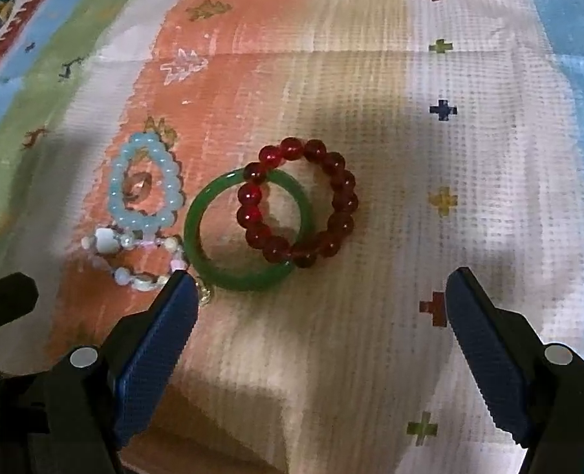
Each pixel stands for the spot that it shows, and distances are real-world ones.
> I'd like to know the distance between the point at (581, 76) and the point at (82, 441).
About 29.5 cm.
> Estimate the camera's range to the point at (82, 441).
About 5.7 cm.
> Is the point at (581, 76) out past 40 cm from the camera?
No.
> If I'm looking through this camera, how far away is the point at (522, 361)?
About 7.2 cm.
